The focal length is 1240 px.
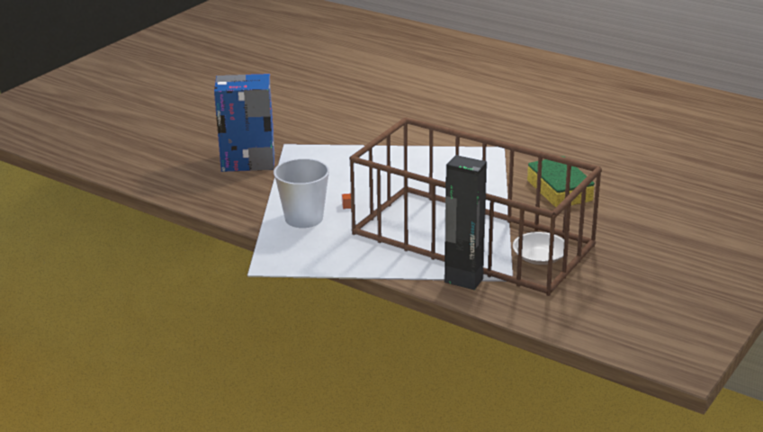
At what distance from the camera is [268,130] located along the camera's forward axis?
7.151 ft

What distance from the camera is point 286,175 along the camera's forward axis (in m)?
2.052

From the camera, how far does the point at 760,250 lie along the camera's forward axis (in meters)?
1.959

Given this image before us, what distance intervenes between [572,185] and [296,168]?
46.2 centimetres

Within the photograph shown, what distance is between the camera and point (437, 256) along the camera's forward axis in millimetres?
1934

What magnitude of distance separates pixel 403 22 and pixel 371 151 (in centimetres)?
91.5

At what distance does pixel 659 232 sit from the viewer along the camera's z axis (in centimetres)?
201.1

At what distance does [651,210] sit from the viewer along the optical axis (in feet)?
6.809

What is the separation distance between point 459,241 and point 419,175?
12.4cm

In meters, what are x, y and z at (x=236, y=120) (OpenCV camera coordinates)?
(-0.253, -0.167, 2.166)

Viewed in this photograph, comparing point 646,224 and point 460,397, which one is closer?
point 646,224

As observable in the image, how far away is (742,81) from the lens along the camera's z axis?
245.8 cm

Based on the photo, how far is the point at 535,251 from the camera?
76.93 inches

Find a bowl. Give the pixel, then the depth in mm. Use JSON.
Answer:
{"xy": [539, 247], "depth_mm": 1963}

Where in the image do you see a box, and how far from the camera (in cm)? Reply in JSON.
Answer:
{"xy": [245, 122], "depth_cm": 216.9}

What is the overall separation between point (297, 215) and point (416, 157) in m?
0.320

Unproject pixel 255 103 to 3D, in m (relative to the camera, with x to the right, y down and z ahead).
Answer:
(-0.219, -0.194, 2.153)

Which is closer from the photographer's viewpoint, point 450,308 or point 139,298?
point 450,308

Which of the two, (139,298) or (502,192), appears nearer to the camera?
(502,192)
